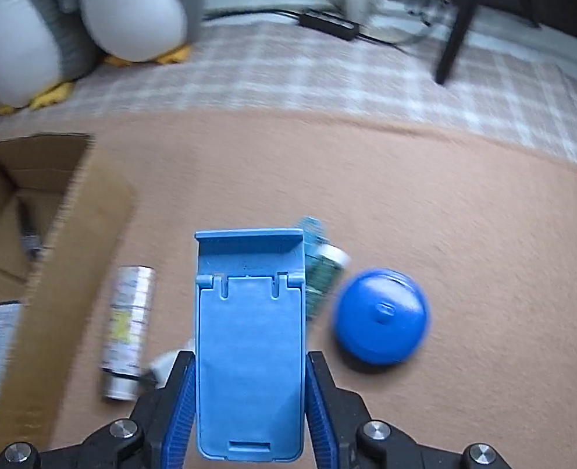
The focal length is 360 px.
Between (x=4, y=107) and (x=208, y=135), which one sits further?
(x=4, y=107)

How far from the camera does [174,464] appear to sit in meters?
0.07

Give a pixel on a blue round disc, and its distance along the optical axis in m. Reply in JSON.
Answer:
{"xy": [381, 315], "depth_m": 0.173}

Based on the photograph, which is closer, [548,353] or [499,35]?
[548,353]

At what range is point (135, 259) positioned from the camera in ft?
0.72

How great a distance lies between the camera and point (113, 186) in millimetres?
208

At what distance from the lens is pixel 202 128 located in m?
0.27

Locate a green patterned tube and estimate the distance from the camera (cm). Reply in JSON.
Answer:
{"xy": [322, 272], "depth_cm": 18.9}

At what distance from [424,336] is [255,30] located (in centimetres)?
33.0

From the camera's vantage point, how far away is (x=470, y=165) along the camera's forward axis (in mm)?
228

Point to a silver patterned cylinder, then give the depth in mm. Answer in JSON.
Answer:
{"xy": [126, 325], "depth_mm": 190}

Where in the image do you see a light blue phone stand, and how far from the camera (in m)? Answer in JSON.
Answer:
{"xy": [249, 331], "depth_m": 0.110}

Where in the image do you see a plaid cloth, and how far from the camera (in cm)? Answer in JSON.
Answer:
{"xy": [363, 80], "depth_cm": 28.0}

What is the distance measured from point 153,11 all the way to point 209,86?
0.10 meters

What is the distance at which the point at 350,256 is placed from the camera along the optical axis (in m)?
0.21

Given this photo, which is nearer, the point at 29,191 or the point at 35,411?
the point at 35,411

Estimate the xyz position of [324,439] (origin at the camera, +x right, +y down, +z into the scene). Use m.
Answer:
(0.010, 0.049, 0.076)

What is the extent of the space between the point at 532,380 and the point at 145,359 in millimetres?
228

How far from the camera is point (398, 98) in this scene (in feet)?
0.88

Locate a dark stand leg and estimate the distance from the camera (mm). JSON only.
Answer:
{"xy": [462, 22], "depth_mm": 229}

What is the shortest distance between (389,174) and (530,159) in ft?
0.40

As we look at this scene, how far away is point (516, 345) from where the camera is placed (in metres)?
0.17

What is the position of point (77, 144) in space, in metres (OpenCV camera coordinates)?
(-0.135, -0.062, 0.200)
